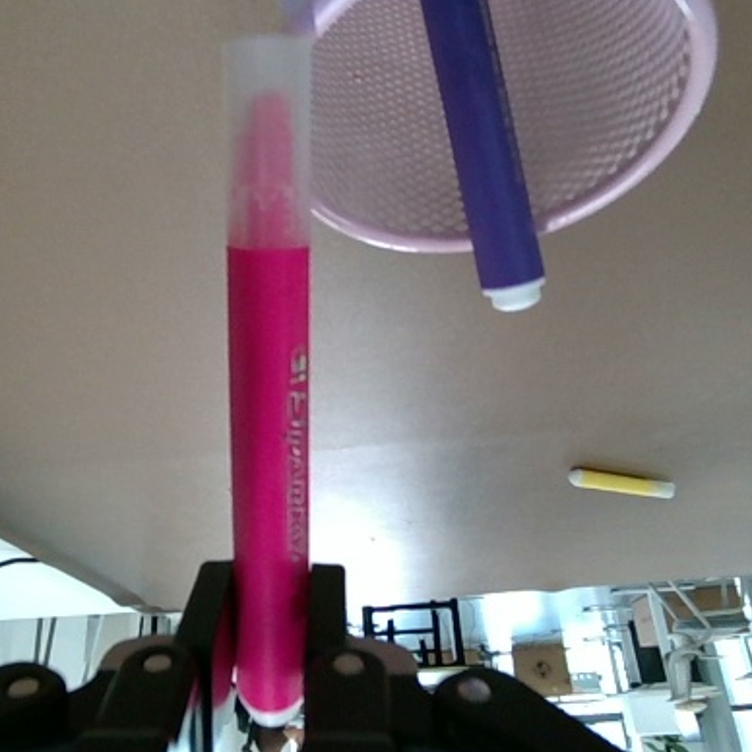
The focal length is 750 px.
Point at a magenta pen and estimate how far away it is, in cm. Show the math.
Pixel: (264, 392)
Edge pixels: (267, 35), (271, 725)
Apparent size = √((271 - 267)² + (725 - 35)²) = 690 px
Physical size ≈ 12.8 cm
Distance = focal length × physical size / apparent size = 750 × 12.8 / 690 = 13.9 cm
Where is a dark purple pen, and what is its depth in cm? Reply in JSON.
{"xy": [477, 111], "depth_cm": 16.0}
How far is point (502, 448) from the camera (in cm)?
61.3
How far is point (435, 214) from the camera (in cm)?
18.8
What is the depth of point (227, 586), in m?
0.148
